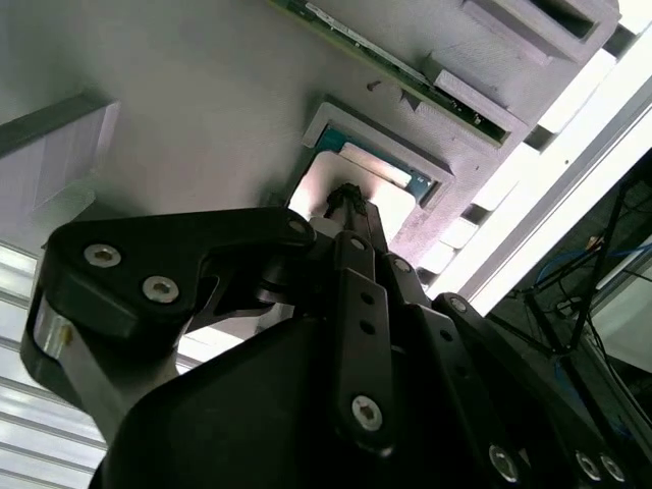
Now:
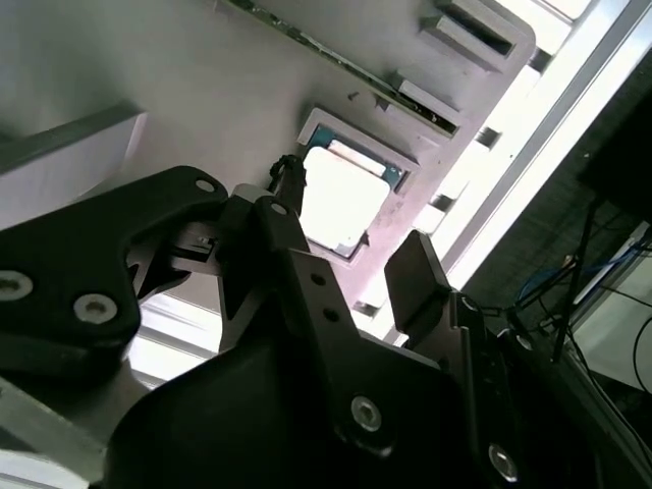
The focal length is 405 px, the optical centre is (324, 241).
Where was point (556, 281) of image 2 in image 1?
[579, 264]
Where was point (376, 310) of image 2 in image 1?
hidden
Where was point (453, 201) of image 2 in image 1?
[490, 212]
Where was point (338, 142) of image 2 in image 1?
[353, 145]
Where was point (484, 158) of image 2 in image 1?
[532, 163]
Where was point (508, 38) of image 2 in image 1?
[591, 15]
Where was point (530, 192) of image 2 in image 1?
[585, 204]
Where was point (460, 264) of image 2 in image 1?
[493, 284]
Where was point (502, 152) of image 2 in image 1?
[556, 156]
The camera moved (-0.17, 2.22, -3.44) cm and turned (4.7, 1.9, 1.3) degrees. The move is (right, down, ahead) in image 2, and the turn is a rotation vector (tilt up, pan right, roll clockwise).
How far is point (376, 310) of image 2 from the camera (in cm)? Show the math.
Match in image 1: hidden, so can't triangulate
Depth by eye ≈ 25.2 cm
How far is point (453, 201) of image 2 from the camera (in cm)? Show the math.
Match in image 1: (490, 212)
Lens distortion: small
Without the rotation = (490, 212) rotated by (-4.7, -1.9, -1.3) degrees = (474, 242)
Shift in y = 242 - 201 = 41 px
Pixels from centre = 242 - 241 = 1 px
Depth = (focal length · move down - pixels from centre · move ahead) / shift = (405 · 2.22 - 1 · (-3.44)) / 41 = (899.1 - (-3.44)) / 41 = 902.54 / 41 = 22.0 cm
